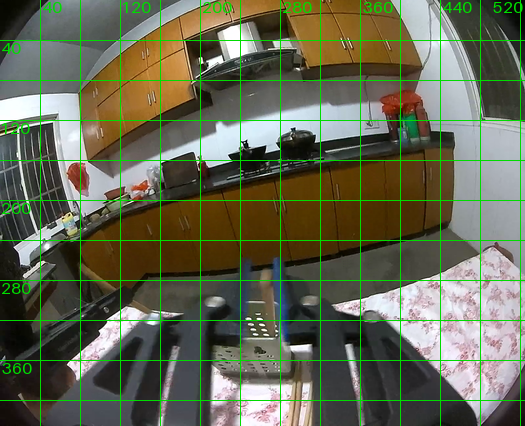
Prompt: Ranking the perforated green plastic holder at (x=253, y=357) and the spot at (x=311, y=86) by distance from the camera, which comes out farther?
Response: The spot at (x=311, y=86)

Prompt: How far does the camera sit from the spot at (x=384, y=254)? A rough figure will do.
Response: 4 feet

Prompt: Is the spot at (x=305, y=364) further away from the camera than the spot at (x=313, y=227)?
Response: No

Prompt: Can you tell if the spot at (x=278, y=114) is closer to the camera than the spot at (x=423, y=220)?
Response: No

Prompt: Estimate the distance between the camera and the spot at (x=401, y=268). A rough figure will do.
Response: 4 feet

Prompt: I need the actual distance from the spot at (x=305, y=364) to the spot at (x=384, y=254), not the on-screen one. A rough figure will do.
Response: 5 feet

